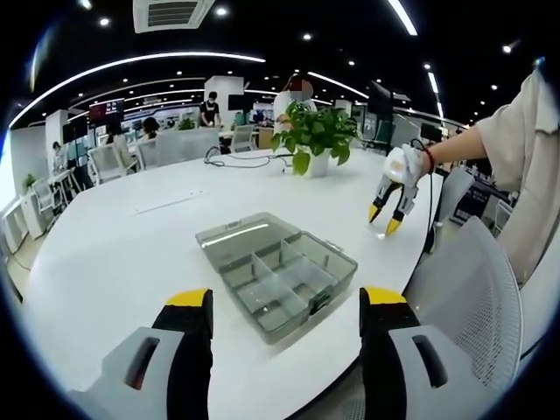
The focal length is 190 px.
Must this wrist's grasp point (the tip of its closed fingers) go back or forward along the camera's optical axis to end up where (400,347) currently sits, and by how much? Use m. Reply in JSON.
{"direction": "back", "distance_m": 0.072}

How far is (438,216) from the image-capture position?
897mm

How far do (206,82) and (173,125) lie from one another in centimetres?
171.8

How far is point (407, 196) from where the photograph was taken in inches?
12.66

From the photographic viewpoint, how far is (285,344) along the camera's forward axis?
0.177 metres

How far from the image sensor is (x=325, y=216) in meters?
0.462

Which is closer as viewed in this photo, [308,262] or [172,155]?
[308,262]

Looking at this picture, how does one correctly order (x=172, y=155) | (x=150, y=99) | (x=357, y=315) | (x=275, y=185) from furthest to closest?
1. (x=150, y=99)
2. (x=172, y=155)
3. (x=275, y=185)
4. (x=357, y=315)

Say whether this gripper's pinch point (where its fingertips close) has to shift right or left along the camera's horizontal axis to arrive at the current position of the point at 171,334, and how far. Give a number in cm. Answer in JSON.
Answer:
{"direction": "left", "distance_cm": 5.3}

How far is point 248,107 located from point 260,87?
1.988 metres

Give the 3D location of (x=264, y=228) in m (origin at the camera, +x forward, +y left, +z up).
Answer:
(0.354, 0.038, -0.038)

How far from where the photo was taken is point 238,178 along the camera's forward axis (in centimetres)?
71.2

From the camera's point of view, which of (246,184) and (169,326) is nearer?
(169,326)

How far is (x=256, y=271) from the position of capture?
10.31 inches

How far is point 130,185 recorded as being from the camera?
0.622m

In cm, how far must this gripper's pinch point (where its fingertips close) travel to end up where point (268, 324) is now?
12.4

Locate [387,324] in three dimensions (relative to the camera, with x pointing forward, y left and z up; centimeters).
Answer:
(6.3, -4.7, -5.2)

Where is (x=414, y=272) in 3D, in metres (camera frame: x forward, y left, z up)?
(0.284, -0.257, -0.125)

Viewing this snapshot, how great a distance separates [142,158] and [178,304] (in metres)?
2.006

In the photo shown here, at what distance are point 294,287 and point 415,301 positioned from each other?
0.644 feet

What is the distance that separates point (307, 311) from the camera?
0.616ft

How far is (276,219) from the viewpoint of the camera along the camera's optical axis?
0.376 m

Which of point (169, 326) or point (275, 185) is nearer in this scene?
point (169, 326)

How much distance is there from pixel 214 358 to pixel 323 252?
0.733 feet

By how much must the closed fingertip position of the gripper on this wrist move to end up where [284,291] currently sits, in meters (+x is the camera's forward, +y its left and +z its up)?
(0.092, 0.003, -0.041)

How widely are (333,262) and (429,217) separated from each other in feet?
1.487

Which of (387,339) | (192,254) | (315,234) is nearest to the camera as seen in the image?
(387,339)
